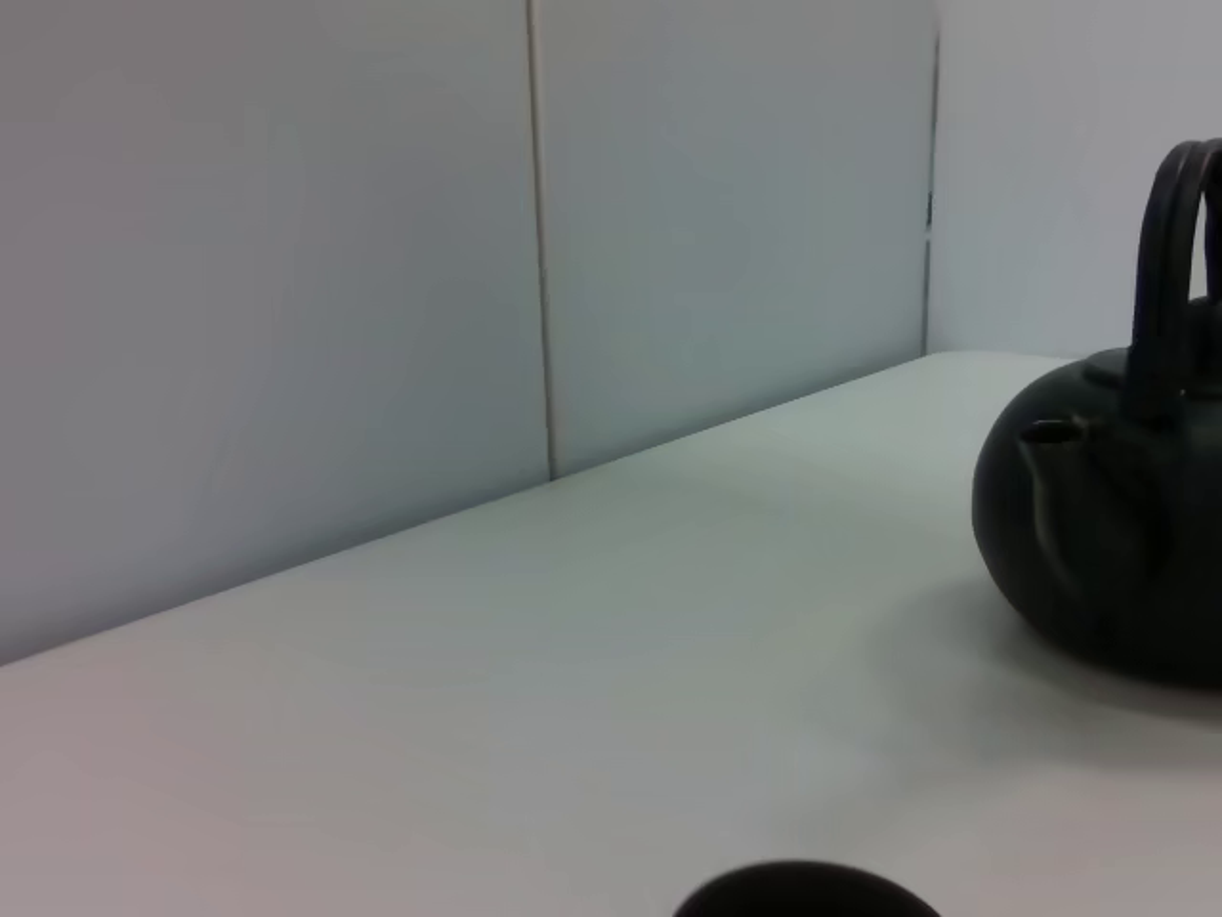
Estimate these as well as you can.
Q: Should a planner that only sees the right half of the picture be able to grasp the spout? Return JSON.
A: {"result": "yes"}
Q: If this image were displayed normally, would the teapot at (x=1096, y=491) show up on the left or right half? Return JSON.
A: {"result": "right"}
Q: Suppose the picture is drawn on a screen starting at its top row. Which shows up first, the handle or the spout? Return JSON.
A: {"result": "the handle"}
